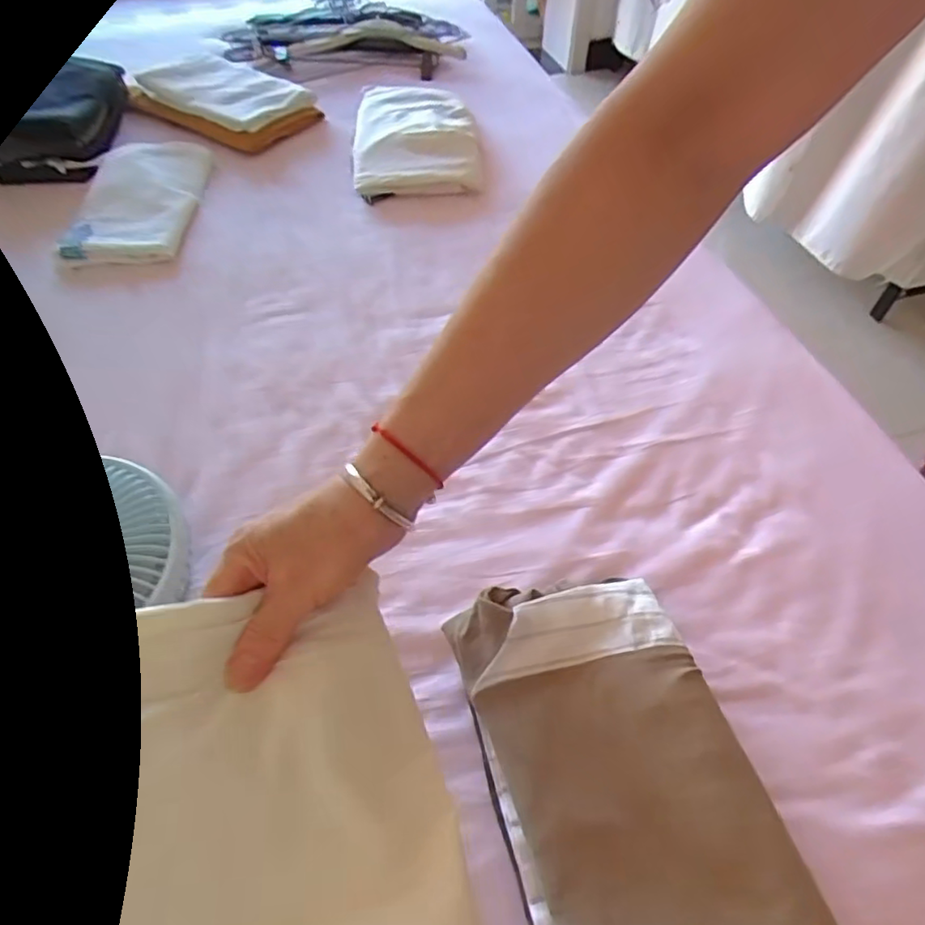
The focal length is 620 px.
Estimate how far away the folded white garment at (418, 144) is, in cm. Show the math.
Edges: (352, 146), (480, 146)
Real size ≈ 18.8 cm
Apparent size = 480 − 352 = 128 px
Distance = focal length × real size ÷ apparent size = 620 × 18.8 ÷ 128 = 91.1 cm
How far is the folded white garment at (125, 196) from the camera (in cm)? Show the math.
Edges: (59, 258), (211, 153)
Real size ≈ 23.8 cm
Apparent size = √((211 − 59)² + (258 − 153)²) = 185 px
Distance = focal length × real size ÷ apparent size = 620 × 23.8 ÷ 185 = 79.8 cm
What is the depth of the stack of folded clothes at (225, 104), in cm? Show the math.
Edges: (142, 70), (302, 130)
Real size ≈ 26.1 cm
Apparent size = √((302 − 142)² + (130 − 70)²) = 171 px
Distance = focal length × real size ÷ apparent size = 620 × 26.1 ÷ 171 = 94.6 cm
